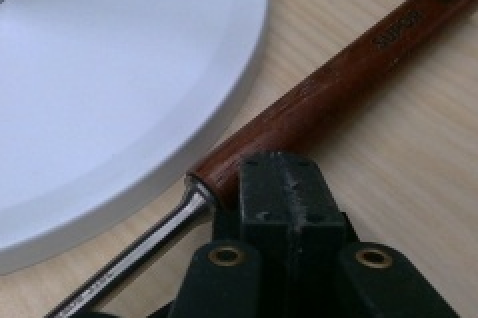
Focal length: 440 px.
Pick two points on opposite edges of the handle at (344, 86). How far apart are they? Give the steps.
Actual span ≈ 1.6 cm
Opposite edges: (326, 62), (359, 105)
Span in the image = √((359 − 326)² + (105 − 62)²) = 54 px
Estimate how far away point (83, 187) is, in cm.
11.6
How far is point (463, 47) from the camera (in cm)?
15.3
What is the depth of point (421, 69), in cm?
14.8
